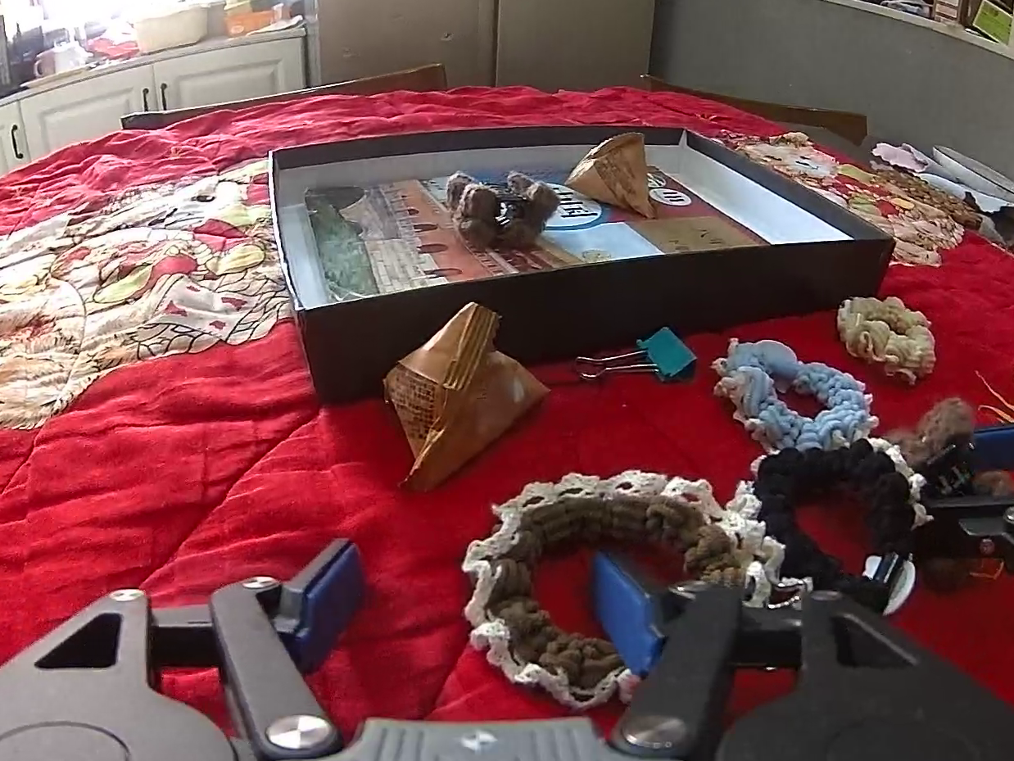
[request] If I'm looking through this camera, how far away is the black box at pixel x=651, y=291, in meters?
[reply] Seen from the camera, the black box at pixel x=651, y=291 lies at a depth of 0.240 meters.
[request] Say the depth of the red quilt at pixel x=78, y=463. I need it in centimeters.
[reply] The estimated depth of the red quilt at pixel x=78, y=463 from the camera is 19.0 centimeters.
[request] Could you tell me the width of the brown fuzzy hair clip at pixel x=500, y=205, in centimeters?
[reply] The physical width of the brown fuzzy hair clip at pixel x=500, y=205 comes out to 3.4 centimeters.
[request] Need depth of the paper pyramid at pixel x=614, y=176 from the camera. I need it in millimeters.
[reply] The camera sees the paper pyramid at pixel x=614, y=176 at a depth of 353 millimeters.
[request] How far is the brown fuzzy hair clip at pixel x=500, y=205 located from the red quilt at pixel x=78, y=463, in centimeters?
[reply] The Euclidean distance from the brown fuzzy hair clip at pixel x=500, y=205 to the red quilt at pixel x=78, y=463 measures 22.9 centimeters.
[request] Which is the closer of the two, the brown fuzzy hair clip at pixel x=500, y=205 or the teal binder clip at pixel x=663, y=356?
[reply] Weighing the brown fuzzy hair clip at pixel x=500, y=205 against the teal binder clip at pixel x=663, y=356 for camera distance, the nearer is the teal binder clip.
